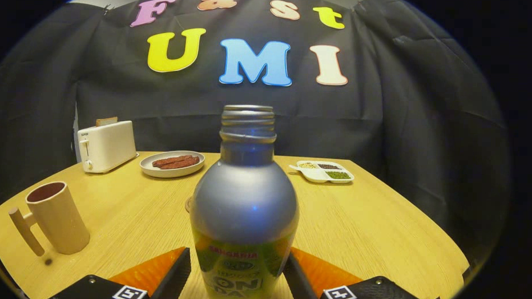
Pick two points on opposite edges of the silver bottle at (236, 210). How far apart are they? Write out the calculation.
True size ≈ 5.7 cm
Edge pixels: (191, 220), (297, 197)
Size in pixels = √((297 − 191)² + (220 − 197)²) = 108 px
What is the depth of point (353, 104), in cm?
63.1
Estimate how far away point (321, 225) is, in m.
0.270
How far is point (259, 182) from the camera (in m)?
0.087
